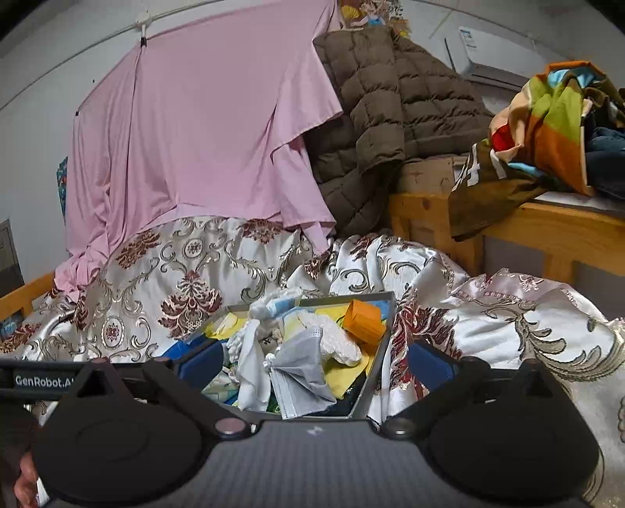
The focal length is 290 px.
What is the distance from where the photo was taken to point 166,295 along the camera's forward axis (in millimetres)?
591

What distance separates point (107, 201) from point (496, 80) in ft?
6.390

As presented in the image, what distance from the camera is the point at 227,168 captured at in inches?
38.72

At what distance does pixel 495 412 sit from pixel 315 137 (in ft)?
2.638

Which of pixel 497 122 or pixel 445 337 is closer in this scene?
pixel 445 337

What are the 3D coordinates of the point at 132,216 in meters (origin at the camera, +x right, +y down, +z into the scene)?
(-0.708, -0.214, 0.946)

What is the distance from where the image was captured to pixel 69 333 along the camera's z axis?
0.455m

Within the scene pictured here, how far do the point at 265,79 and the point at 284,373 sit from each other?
1.072m

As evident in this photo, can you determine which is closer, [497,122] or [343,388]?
[343,388]

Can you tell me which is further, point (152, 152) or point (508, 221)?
point (152, 152)

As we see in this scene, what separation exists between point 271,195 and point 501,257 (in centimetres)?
78.8

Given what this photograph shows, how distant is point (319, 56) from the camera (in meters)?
0.657

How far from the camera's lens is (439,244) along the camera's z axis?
1.623 feet

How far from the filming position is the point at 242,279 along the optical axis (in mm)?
613

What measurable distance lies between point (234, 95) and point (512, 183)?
1.016 metres

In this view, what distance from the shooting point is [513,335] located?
196 mm

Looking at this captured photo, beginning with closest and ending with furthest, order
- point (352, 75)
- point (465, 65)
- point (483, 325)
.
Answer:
point (483, 325) < point (352, 75) < point (465, 65)

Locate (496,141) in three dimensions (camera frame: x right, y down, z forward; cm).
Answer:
(25.3, -18.4, 31.9)

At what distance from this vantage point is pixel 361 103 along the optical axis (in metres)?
0.588

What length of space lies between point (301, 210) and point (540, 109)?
0.598 m

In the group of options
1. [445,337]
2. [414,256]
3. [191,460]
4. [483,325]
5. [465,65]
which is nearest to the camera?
[191,460]

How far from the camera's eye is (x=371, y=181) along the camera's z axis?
0.672 metres

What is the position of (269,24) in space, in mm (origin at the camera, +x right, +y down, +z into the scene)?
(-195, -1047, 880)
